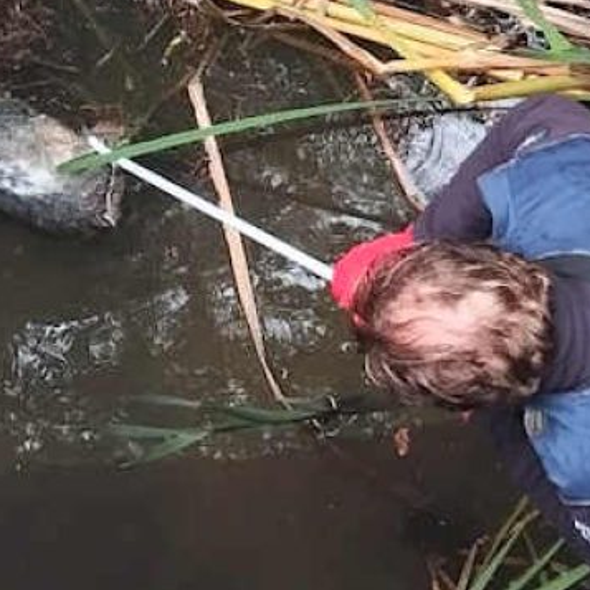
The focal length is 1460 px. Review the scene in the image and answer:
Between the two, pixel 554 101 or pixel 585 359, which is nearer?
pixel 585 359

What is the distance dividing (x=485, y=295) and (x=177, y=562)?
3.65ft

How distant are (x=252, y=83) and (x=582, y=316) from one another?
1070 millimetres

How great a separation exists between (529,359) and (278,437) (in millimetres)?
961

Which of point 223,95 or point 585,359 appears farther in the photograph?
point 223,95

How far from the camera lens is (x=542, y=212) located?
1878 mm

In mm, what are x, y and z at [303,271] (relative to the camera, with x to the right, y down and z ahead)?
(15, -42, 2639)

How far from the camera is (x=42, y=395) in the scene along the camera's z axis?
2.67m

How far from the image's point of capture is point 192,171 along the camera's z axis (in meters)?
2.63

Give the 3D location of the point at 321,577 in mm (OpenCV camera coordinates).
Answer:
(48, 499, 2600)

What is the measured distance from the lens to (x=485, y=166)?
2095 millimetres

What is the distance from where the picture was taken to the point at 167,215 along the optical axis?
8.76 ft

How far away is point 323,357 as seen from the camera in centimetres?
262

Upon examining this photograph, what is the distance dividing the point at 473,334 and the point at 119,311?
1.09 meters

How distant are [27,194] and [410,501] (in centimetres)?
87

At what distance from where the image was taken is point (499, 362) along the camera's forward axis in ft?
5.65

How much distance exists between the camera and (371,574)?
259 centimetres

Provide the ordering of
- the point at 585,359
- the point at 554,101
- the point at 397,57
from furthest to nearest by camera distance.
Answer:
the point at 397,57 → the point at 554,101 → the point at 585,359

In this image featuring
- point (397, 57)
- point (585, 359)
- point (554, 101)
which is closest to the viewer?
point (585, 359)

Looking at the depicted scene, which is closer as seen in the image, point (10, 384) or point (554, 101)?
point (554, 101)

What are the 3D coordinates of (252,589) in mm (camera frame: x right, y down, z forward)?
(-75, 519, 2610)

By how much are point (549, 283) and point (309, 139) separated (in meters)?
0.97

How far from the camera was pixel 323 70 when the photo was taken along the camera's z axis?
2627mm
